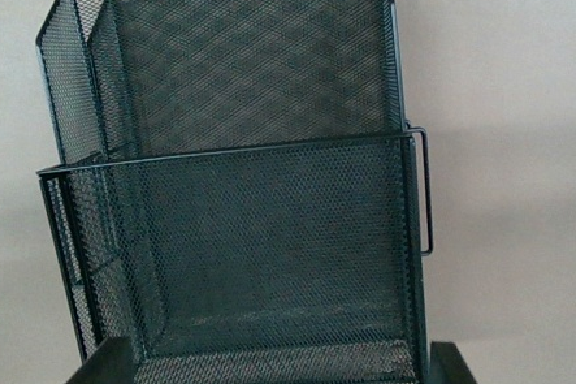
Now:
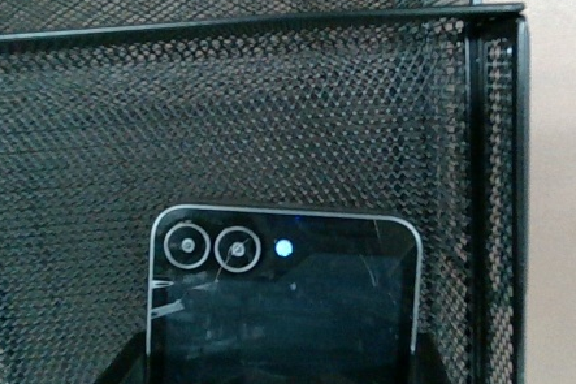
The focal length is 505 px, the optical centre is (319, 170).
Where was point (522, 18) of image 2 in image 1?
[413, 138]
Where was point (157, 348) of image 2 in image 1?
on the gripper
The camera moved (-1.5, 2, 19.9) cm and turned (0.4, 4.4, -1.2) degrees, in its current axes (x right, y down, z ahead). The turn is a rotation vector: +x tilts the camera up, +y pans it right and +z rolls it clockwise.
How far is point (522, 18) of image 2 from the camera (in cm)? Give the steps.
Match in image 1: (413, 138)
Lens distortion: small
Without the rotation = (413, 138) rotated by (-0.4, -4.4, 1.2) degrees = (374, 143)
Disparity in x = 374 - 522 = -148 px
Pixels from centre = 374 - 319 = 55 px
Depth = (focal length * move right - pixels from centre * move ahead) / disparity = (505 * (-1.5) - 55 * 19.9) / (-148) = (-757.5 - 1094.5) / (-148) = -1852 / (-148) = 12.5 cm
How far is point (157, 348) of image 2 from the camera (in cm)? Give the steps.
Match in image 1: it moves with the camera, so can't triangulate
Depth by eye: about 14.1 cm
